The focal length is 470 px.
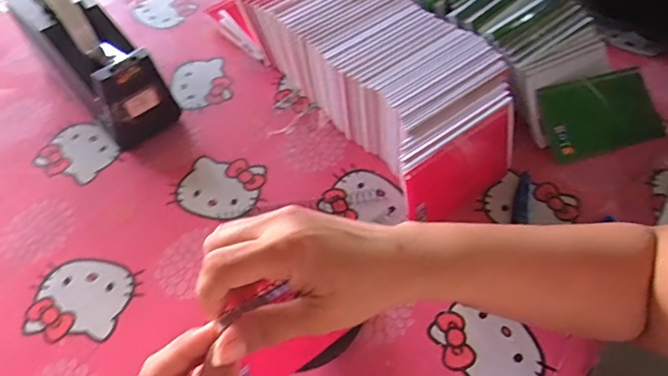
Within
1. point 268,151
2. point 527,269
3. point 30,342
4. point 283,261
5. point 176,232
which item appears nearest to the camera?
point 283,261

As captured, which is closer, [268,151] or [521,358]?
[521,358]

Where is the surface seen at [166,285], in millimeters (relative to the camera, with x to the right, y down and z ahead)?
(-144, 83, 396)

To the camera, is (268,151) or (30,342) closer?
(30,342)

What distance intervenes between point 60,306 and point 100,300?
1.29 inches

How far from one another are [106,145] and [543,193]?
0.44 metres

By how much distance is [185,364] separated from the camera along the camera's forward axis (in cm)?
24.3

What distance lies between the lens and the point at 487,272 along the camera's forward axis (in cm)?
28.8

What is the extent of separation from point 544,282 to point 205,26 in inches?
19.14

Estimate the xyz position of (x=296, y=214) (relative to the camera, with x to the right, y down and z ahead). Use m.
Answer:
(-0.021, 0.014, 0.250)

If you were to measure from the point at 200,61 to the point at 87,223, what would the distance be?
0.24 metres

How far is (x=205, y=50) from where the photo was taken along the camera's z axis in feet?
1.89

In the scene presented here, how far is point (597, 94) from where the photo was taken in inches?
19.99

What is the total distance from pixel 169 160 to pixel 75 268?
135 mm

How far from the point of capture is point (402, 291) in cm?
26.0

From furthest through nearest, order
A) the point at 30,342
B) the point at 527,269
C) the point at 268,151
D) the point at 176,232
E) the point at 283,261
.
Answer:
1. the point at 268,151
2. the point at 176,232
3. the point at 30,342
4. the point at 527,269
5. the point at 283,261

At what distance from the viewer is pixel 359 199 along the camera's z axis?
1.476 ft

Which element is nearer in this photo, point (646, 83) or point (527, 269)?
point (527, 269)

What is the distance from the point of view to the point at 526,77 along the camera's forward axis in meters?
0.48

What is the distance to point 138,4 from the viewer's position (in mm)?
624

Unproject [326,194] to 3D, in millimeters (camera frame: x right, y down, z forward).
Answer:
(-8, 6, 454)

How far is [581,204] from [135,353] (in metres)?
0.41

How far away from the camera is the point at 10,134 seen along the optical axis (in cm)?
48.0
